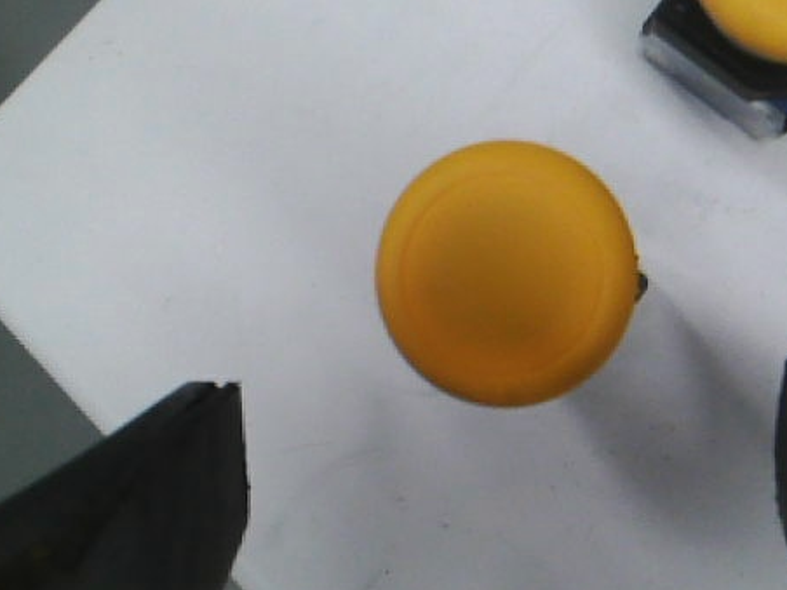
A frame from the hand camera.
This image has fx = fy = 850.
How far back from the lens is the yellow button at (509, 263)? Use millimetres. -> 122
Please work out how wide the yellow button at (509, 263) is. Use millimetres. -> 38
